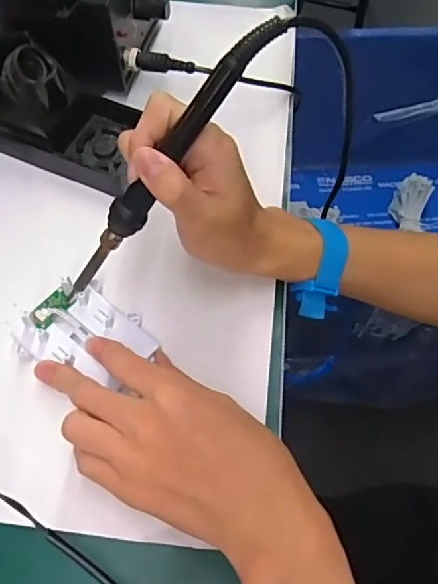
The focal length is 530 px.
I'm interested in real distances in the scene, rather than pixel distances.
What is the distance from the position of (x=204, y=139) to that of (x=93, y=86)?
0.210 meters

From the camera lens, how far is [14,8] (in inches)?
15.78

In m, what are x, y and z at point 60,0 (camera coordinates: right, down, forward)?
(-0.119, -0.218, 0.392)

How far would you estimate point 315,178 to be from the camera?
0.980 m

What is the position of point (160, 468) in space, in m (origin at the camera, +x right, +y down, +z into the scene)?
(-0.030, 0.091, 0.275)

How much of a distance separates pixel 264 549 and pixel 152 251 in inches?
8.06

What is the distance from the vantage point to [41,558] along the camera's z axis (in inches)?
11.74

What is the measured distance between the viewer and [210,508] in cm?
27.0

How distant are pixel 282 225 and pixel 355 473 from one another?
0.578m

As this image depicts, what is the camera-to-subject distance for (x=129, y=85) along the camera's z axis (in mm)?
449

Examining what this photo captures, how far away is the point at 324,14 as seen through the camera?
53.06 inches

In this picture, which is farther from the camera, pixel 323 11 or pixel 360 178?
pixel 323 11

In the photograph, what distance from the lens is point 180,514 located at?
10.80 inches

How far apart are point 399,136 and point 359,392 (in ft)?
1.458

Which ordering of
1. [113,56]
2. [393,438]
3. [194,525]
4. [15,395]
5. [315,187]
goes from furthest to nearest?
[315,187] → [393,438] → [113,56] → [15,395] → [194,525]

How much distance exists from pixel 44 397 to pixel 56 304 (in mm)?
62

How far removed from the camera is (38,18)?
15.99 inches

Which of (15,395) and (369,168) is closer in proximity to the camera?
(15,395)

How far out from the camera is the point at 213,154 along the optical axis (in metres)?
0.297

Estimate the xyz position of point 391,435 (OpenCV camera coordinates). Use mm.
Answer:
(265, 221, 826)

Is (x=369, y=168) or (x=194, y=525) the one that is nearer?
(x=194, y=525)

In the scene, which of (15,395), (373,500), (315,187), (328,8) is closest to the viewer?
(15,395)

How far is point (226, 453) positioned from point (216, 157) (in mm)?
161
